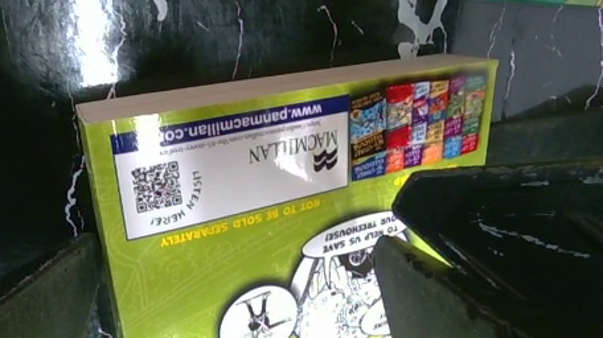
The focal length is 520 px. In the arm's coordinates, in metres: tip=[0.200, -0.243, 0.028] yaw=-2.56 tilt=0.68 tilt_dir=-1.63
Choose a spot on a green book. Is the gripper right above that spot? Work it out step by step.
Green book: pixel (242, 193)
Going straight down, the gripper lands at: (239, 248)
Gap right in the image ≈ -0.001 m
Gap up in the image ≈ 0.019 m
Image right, in the arm's axes = (cos(yaw), sin(yaw)) = (cos(-2.56), sin(-2.56)) = (-0.836, -0.549)
Image up, in the arm's axes = (-sin(yaw), cos(yaw)) = (0.549, -0.836)
Move = gap right × image right + gap up × image up = -0.001 × (-0.836, -0.549) + 0.019 × (0.549, -0.836) = (0.011, -0.015) m
Goal = tip + move = (0.200, -0.243) + (0.011, -0.015) = (0.211, -0.258) m
Length of the move = √(0.011² + (-0.015)²) = 0.019 m
Lined up (within 0.02 m)? 0.019 < 0.02, so yes
